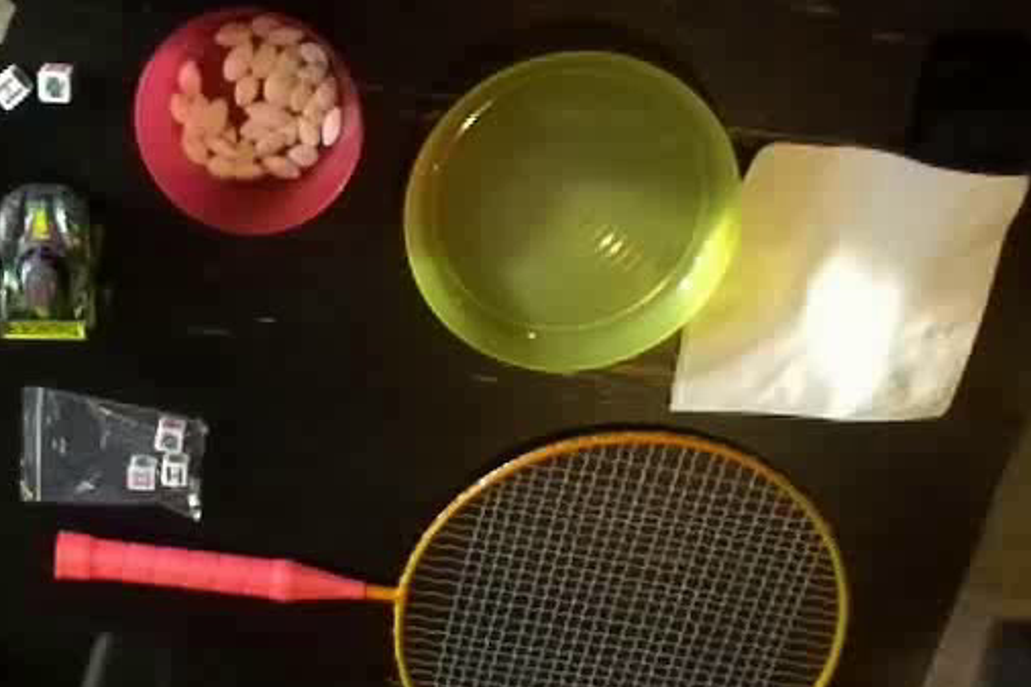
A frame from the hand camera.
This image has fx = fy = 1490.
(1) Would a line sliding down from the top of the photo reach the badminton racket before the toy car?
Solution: no
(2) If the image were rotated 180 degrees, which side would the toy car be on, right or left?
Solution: right
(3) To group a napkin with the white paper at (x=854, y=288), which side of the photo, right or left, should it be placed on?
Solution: right
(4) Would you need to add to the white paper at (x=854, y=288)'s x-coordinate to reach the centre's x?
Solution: no
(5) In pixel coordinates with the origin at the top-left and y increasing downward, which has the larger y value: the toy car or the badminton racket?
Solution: the badminton racket
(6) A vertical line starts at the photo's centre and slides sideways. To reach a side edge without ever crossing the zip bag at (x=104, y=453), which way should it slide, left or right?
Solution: right
